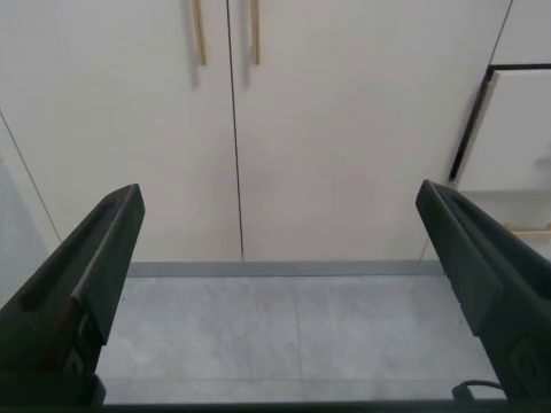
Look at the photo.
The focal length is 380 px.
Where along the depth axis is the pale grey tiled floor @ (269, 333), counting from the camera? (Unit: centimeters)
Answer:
84.7 centimeters
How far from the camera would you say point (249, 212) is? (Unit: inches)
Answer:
30.2 inches
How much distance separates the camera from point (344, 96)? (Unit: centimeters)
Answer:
62.0 centimeters
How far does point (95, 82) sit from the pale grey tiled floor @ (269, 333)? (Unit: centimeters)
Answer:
61.8 centimeters
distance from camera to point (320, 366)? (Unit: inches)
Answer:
31.3 inches
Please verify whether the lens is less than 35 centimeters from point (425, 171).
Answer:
no
